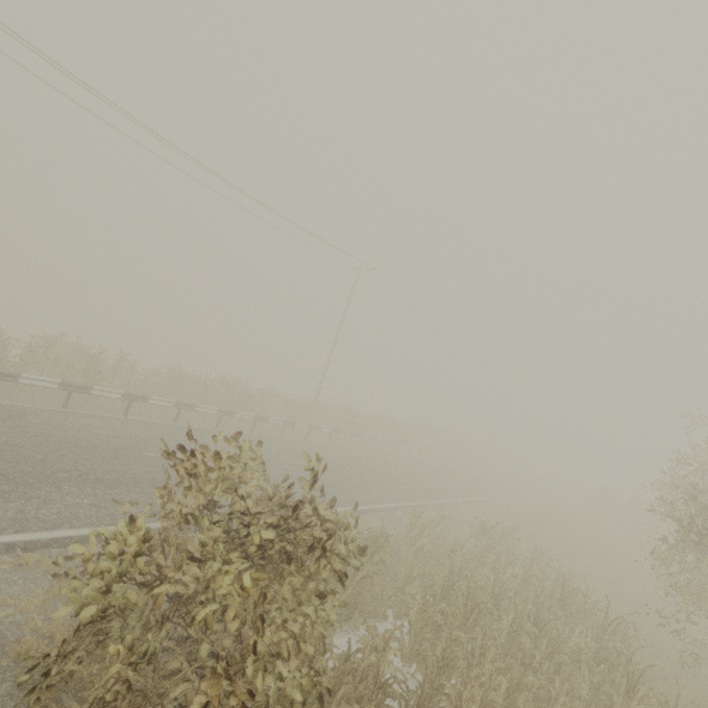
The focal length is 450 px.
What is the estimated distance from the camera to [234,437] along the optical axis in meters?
5.58

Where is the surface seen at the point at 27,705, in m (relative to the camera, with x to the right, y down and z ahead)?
(-3.60, 3.94, 5.17)

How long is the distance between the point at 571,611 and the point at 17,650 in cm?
1137

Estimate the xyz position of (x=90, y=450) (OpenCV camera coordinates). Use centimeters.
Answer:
(-664, 253, 1206)

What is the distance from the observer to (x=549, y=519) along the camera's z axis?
27.4 metres

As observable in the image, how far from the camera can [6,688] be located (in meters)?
5.27

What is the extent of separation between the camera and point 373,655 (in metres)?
6.29

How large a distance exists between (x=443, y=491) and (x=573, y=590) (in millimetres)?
13022

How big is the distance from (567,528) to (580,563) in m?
6.72

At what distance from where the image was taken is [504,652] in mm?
8517

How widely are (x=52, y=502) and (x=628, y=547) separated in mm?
31816

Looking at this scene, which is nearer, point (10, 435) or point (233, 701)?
point (233, 701)

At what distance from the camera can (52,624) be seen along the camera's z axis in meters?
6.14

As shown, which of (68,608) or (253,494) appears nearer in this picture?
(68,608)

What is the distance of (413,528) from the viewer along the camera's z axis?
12.5 m

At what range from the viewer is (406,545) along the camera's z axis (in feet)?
40.9

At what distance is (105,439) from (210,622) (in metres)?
10.9

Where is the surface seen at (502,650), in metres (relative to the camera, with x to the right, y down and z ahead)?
(2.98, 5.93, 8.46)

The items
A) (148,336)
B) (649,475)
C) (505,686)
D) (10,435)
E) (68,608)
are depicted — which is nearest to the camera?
(68,608)

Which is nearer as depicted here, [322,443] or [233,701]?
[233,701]

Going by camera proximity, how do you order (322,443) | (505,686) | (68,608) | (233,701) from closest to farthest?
1. (233,701)
2. (68,608)
3. (505,686)
4. (322,443)
